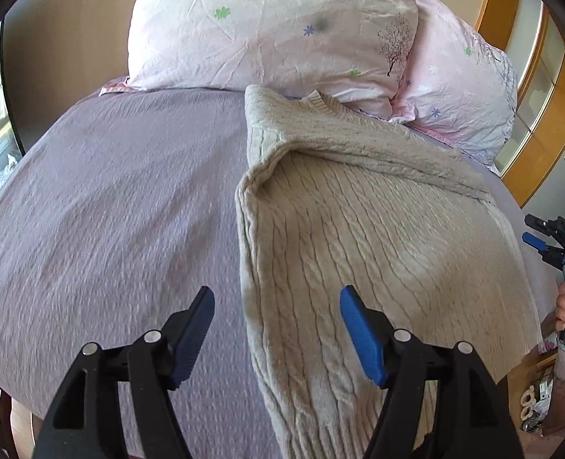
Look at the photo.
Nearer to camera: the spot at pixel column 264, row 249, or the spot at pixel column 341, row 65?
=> The spot at pixel column 264, row 249
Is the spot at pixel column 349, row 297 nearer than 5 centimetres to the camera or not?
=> Nope
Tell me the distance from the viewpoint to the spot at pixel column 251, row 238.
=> About 14.8 centimetres
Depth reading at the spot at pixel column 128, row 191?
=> About 17.3 centimetres
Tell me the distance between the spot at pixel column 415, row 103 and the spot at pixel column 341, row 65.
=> About 22.0 centimetres
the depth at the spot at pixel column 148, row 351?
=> About 6.2 centimetres
